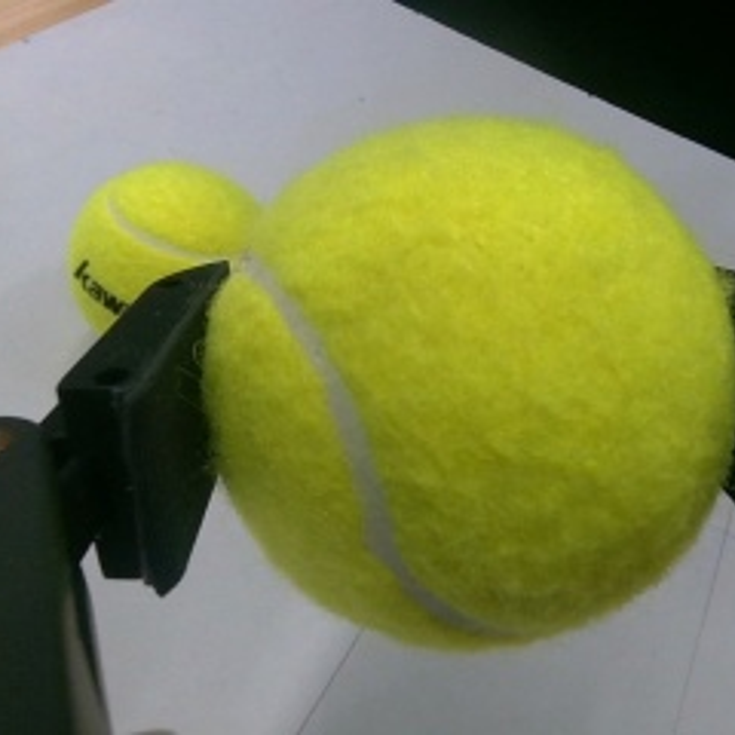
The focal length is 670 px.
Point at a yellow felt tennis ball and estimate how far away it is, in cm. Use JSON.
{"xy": [473, 375], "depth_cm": 7.2}
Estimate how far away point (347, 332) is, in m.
0.076
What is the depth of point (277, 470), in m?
0.082
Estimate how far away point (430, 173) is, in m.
0.080
